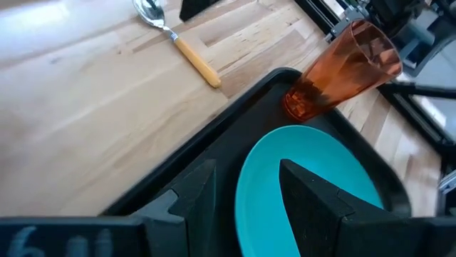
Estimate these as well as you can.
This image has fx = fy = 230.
Relative to the gripper's current aim, how far over and up or down is the spoon? No need to be exact. Tell me briefly.
=> About 14 cm to the left and 11 cm up.
Which direction along the image's vertical axis must the gripper shift to point at the cup? Tell me briefly.
=> Needs to go up.
What side-to-side motion aligns the claw with the tray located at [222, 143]? No need to be exact. Tell me briefly.
=> It comes to 2 cm to the left.
Could you estimate how far the spoon is from the camera? No need to be exact. Tell me briefly.
=> It's 35 cm away.
In the direction the gripper is pointing, how far off is the cup? No need to be exact. Tell me briefly.
=> Roughly 19 cm ahead of the tips.
How much lateral travel brings the tool tip in line with the cup? No need to be exact. Tell me briefly.
=> 15 cm to the right, more or less.
